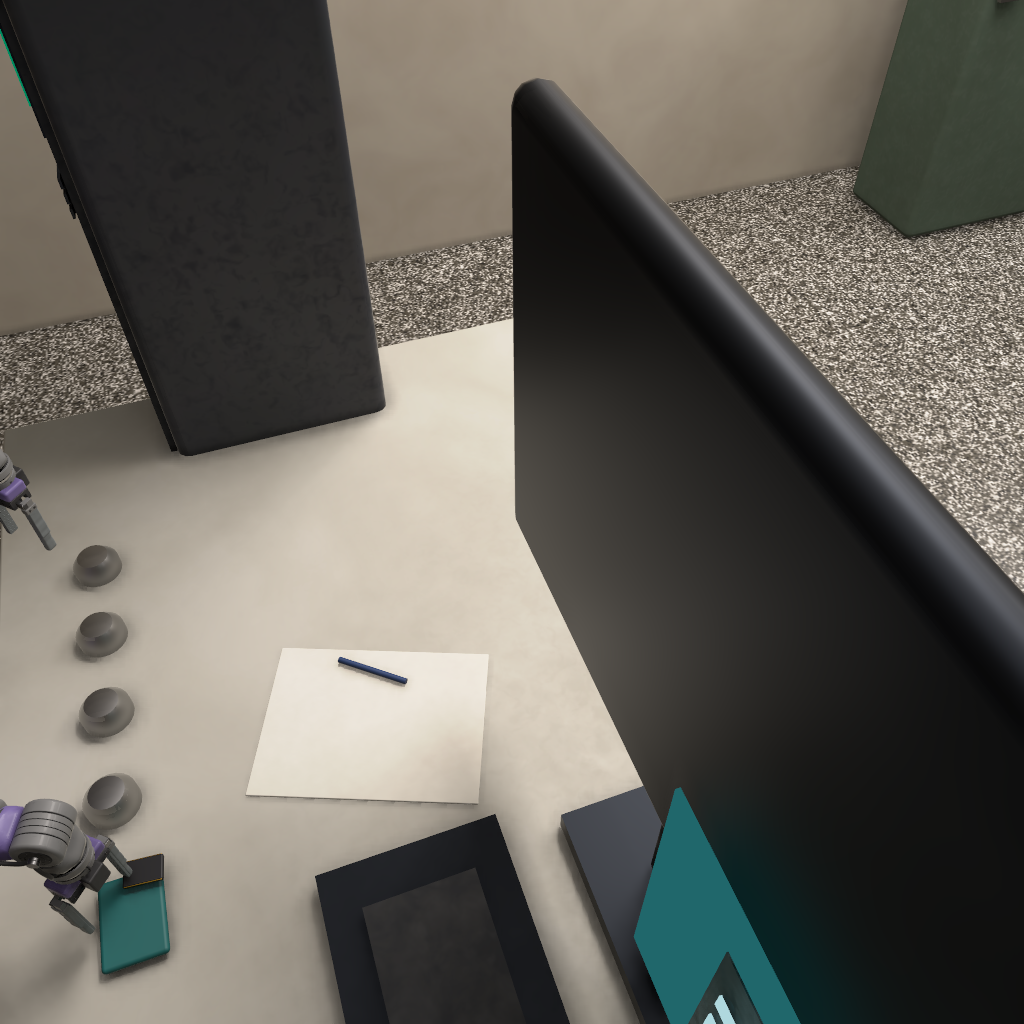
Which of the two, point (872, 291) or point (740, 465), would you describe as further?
point (872, 291)

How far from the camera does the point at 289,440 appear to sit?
214.9 cm

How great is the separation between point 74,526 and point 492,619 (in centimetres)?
94.4

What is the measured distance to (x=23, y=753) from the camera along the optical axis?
5.295 feet

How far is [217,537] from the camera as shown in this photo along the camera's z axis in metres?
1.948

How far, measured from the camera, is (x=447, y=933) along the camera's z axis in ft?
4.436

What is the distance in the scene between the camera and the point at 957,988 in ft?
1.888

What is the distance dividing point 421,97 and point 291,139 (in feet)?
7.055

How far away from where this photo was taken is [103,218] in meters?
1.666

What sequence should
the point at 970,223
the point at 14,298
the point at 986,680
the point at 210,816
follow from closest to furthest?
the point at 986,680, the point at 210,816, the point at 14,298, the point at 970,223

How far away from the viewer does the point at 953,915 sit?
1.834 feet

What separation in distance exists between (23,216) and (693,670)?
3478mm

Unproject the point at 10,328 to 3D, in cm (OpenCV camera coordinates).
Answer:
(-204.2, -74.7, 370.4)

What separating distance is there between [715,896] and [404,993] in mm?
629

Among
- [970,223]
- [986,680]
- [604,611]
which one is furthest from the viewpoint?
[970,223]

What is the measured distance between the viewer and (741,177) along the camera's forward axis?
14.460 ft

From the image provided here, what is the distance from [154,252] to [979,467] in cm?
273.2

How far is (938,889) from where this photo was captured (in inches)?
22.33

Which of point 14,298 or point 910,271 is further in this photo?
point 910,271

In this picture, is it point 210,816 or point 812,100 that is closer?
point 210,816

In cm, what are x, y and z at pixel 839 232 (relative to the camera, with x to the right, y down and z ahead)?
(150.5, -128.5, 418.2)

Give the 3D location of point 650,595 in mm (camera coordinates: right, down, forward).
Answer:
(142, 85, 930)

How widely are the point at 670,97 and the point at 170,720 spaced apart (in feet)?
11.323
